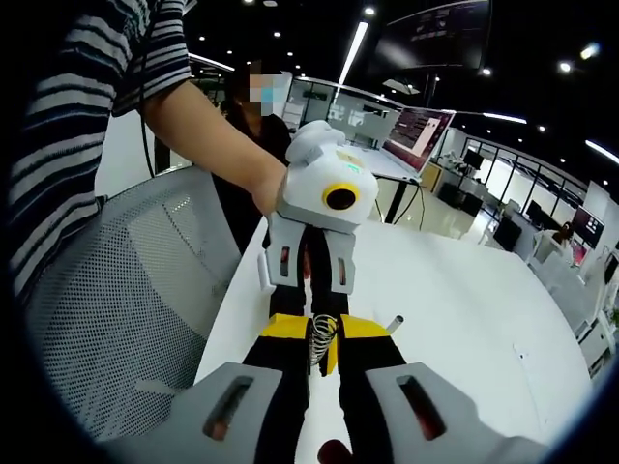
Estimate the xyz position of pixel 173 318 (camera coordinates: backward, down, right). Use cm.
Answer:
(-18.1, 10.6, -17.1)

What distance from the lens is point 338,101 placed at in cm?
468.9

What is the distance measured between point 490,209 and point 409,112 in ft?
16.572

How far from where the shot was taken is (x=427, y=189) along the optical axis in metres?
4.253

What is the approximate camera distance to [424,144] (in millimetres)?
542

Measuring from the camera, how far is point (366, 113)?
4.726 m

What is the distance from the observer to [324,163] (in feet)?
0.461

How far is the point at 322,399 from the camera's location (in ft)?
0.549

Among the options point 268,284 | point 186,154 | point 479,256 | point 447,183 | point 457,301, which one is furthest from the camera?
point 447,183

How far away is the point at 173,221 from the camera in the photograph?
211 millimetres

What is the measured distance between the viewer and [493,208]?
370.8cm

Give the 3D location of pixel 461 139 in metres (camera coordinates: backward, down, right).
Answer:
(-4.401, -2.595, 4.150)

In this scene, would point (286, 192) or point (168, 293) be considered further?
point (168, 293)

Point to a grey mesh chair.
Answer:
[127,309]

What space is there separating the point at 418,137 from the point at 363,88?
5383 mm

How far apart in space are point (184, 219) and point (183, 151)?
9.0 cm

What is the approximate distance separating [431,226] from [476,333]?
109.91 inches

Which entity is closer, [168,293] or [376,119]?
[168,293]
